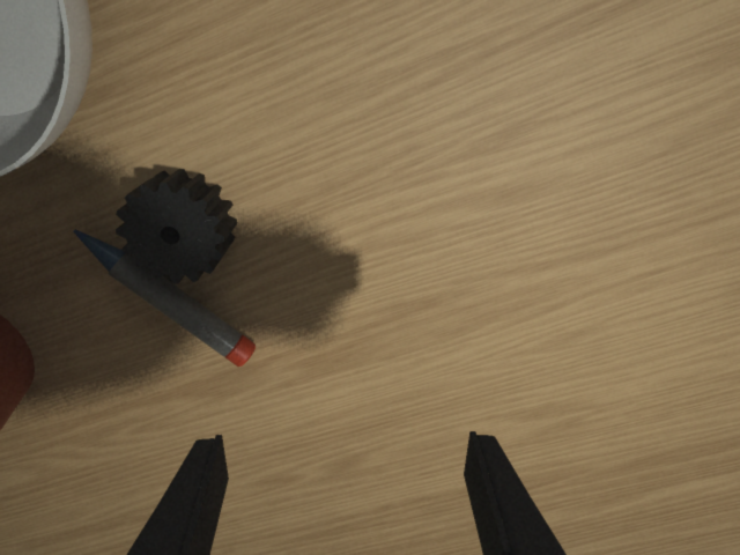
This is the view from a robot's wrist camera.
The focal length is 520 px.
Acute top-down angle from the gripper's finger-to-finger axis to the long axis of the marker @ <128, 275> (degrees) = 42
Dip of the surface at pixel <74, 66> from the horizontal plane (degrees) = 89
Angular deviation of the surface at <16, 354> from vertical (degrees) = 8
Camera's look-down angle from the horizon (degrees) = 63
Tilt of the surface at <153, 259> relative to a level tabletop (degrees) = 0
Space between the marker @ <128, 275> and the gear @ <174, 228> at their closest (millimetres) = 6
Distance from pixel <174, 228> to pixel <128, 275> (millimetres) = 28
